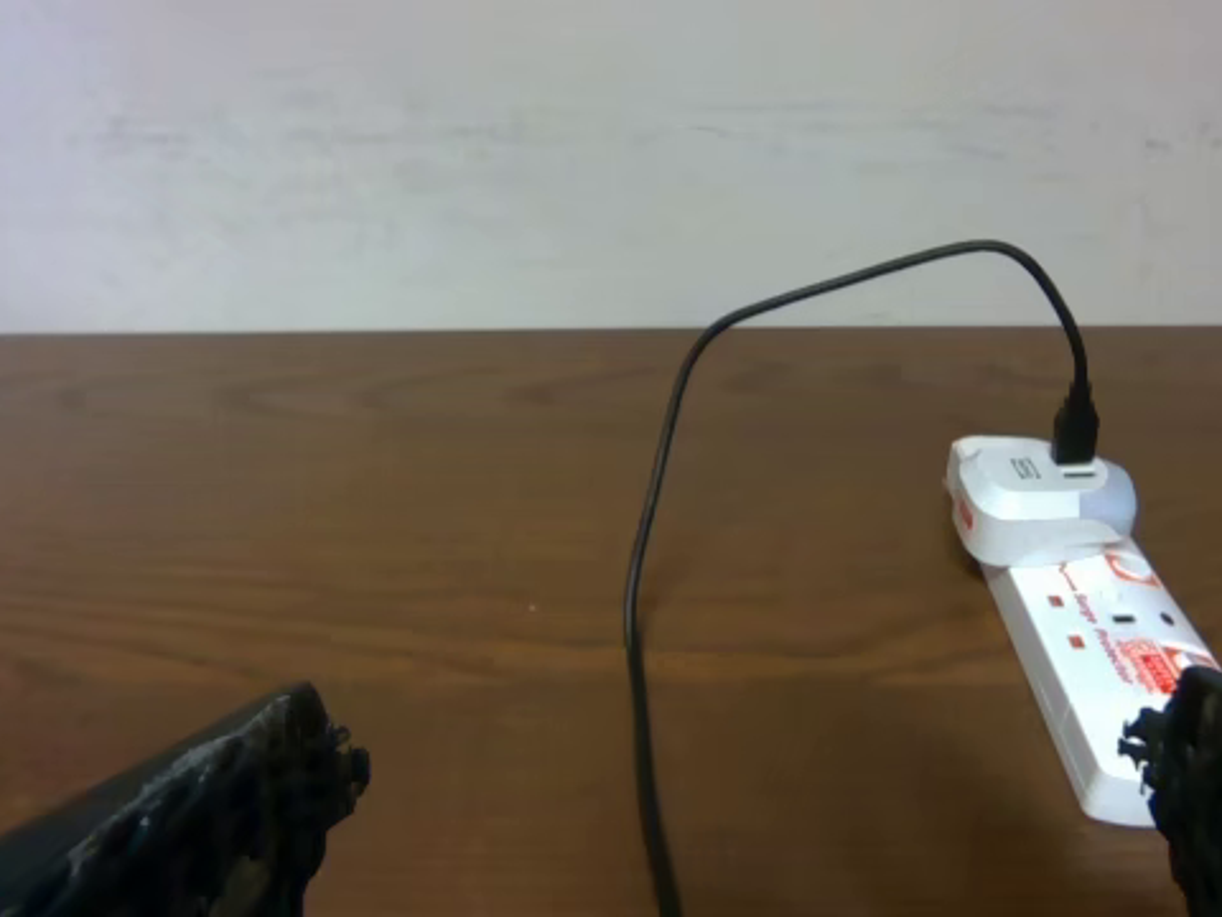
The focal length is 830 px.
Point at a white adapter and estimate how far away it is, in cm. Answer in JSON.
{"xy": [1108, 645], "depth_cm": 30.2}
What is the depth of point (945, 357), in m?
0.56
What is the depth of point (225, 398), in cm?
52.3
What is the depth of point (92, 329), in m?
0.61
